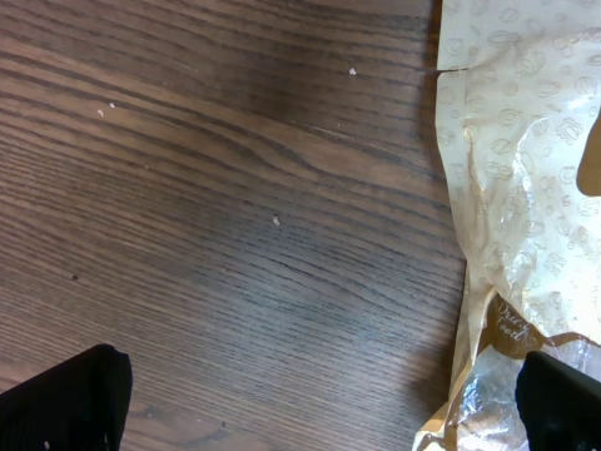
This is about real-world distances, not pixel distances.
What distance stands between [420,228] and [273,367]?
96 mm

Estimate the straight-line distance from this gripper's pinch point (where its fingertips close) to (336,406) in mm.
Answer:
113

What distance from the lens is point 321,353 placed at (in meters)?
0.184

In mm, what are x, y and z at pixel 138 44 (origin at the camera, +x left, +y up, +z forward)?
(59, 66, 149)

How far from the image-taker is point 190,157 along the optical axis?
16.2 cm

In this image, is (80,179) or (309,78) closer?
(309,78)

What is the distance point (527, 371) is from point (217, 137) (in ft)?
0.414

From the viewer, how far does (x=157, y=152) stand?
16.3 cm

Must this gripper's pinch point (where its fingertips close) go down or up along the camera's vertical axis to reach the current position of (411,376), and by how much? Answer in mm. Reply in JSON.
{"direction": "down", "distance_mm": 34}

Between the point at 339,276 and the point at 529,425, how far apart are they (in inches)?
3.54

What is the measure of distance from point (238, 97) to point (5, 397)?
113 millimetres

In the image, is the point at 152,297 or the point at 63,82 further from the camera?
the point at 152,297

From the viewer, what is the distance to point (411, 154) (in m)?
0.145

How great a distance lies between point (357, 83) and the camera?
0.140 metres

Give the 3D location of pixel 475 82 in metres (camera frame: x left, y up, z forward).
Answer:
(-0.052, 0.043, 0.118)

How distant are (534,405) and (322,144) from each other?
0.339 ft

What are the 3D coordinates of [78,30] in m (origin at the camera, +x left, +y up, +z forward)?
(0.081, 0.071, 0.152)

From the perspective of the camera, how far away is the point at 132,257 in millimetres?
184

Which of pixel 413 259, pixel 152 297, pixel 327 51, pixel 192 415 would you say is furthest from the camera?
pixel 192 415

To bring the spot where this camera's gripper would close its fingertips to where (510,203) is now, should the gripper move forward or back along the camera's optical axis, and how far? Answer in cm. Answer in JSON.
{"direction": "forward", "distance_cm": 2.4}

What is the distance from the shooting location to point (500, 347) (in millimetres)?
139

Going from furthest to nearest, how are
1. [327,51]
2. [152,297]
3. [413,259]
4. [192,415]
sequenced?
[192,415]
[152,297]
[413,259]
[327,51]

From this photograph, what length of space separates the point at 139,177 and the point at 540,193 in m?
0.146

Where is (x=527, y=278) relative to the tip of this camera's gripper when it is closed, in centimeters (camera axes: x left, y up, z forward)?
(-6.7, 1.7, 2.7)

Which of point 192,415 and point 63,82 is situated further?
point 192,415

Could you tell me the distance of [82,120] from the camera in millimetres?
164

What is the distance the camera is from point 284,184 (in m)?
0.158
